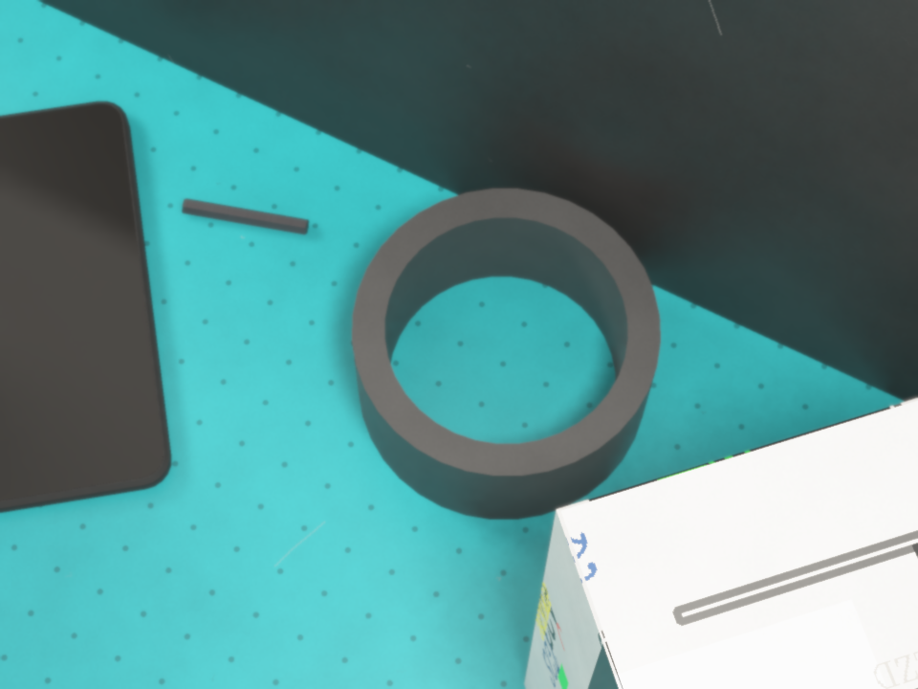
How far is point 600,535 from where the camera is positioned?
0.433m

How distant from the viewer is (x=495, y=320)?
0.663m

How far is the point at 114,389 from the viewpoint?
2.113 ft

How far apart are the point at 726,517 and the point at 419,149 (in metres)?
0.260

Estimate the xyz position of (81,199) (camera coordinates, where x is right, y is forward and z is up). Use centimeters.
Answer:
(-12.9, 66.9, 5.0)

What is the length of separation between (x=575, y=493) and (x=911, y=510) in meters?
0.204

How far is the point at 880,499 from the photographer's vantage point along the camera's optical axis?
0.437 meters

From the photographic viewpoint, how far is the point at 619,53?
543 millimetres

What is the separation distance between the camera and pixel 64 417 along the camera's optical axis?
64.0 cm

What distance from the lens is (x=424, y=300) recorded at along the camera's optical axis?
66.0 cm

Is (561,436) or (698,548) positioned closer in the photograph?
(698,548)

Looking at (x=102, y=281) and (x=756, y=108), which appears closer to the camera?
(x=756, y=108)

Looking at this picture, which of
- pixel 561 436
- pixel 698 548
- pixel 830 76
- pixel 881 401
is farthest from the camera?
pixel 881 401

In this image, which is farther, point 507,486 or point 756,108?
point 507,486

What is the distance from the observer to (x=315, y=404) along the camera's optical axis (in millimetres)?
651

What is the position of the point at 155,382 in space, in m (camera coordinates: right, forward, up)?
(-0.100, 0.645, -0.012)

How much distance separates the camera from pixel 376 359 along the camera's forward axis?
0.606 meters

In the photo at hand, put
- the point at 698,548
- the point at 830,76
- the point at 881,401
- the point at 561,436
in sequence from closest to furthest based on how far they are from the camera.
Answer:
the point at 698,548
the point at 830,76
the point at 561,436
the point at 881,401

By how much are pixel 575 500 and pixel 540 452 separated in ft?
0.160

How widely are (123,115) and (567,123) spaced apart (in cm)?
17.4

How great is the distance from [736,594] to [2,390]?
11.97 inches

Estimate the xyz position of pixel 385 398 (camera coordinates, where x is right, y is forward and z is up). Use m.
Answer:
(-0.022, 0.601, -0.017)

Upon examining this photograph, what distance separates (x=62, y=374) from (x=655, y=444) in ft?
0.647
